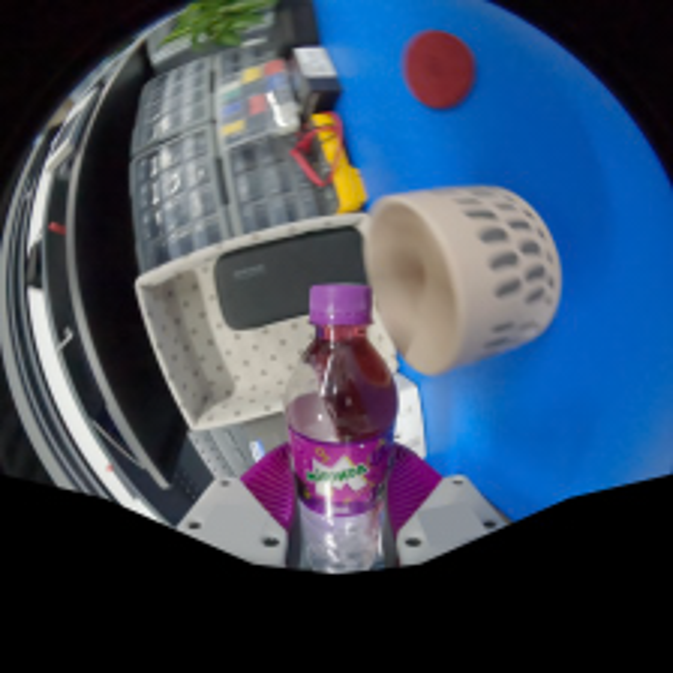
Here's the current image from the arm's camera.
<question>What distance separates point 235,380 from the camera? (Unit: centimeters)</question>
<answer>42.3 cm</answer>
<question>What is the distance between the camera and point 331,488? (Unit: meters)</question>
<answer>0.103 m</answer>
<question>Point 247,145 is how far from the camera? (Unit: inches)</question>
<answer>13.7 in</answer>
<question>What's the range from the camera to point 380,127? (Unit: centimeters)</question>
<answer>22.4 cm</answer>
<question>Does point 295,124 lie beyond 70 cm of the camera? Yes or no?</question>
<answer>no</answer>
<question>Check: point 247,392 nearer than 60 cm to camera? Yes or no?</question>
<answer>yes</answer>
